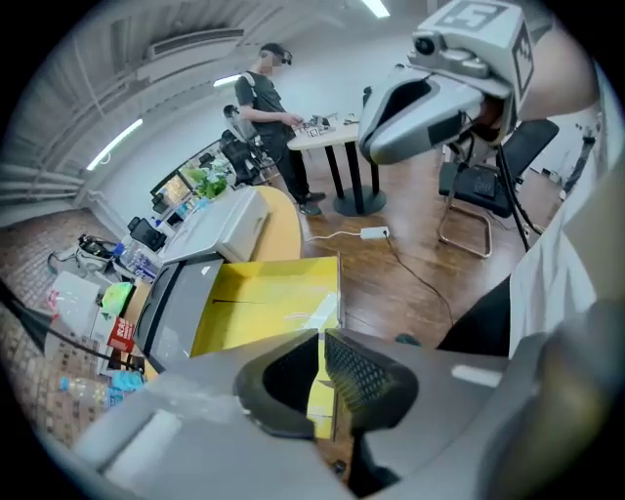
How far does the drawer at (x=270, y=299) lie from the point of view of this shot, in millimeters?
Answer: I'd estimate 217 mm.
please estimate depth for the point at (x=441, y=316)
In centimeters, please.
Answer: The camera is 67.0 cm from the point at (x=441, y=316).
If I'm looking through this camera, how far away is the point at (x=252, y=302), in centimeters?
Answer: Depth: 22.1 cm.
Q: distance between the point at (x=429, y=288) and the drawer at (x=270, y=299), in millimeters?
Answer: Straight line: 977 mm.
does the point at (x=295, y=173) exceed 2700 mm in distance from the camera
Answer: no
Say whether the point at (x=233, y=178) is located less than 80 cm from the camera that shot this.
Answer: yes
